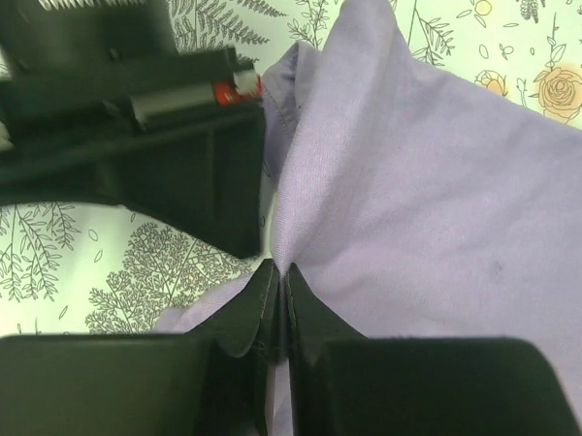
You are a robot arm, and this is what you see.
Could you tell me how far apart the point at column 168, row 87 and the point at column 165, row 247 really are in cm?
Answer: 11.3 centimetres
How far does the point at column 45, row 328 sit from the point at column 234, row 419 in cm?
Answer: 20.8 centimetres
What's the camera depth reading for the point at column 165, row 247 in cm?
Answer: 21.0 centimetres
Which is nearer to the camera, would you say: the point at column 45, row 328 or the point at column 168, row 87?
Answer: the point at column 168, row 87
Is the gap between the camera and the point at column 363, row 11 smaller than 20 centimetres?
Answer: yep
